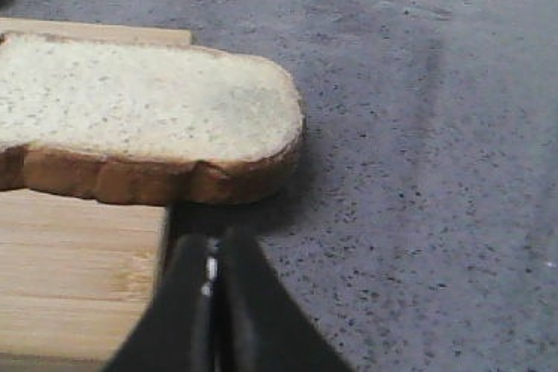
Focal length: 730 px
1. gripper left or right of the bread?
Right
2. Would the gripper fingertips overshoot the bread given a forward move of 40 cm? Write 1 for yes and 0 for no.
1
